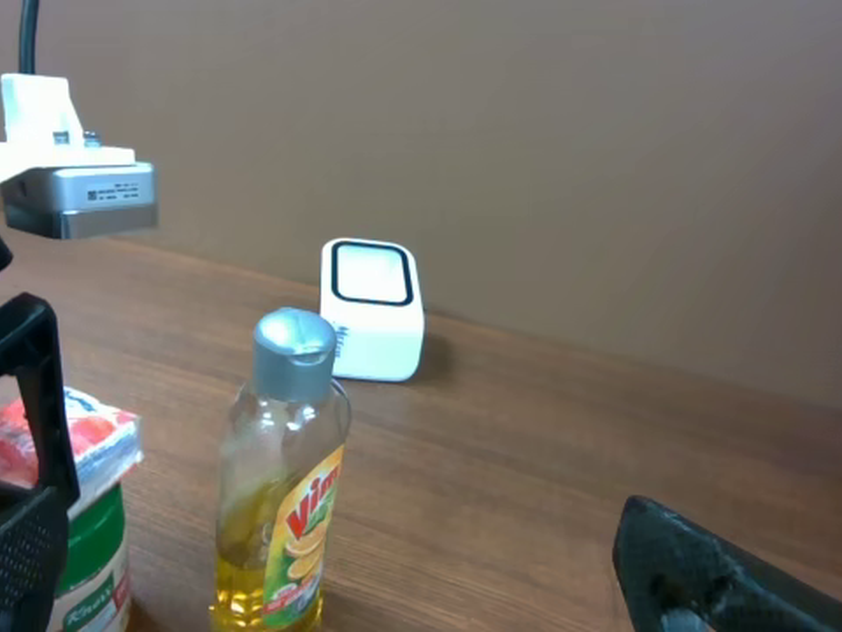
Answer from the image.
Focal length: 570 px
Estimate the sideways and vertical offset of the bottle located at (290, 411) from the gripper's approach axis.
20 mm left, 49 mm down
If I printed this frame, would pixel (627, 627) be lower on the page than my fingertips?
yes
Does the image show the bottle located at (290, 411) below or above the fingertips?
above
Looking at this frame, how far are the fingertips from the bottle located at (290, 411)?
117 mm
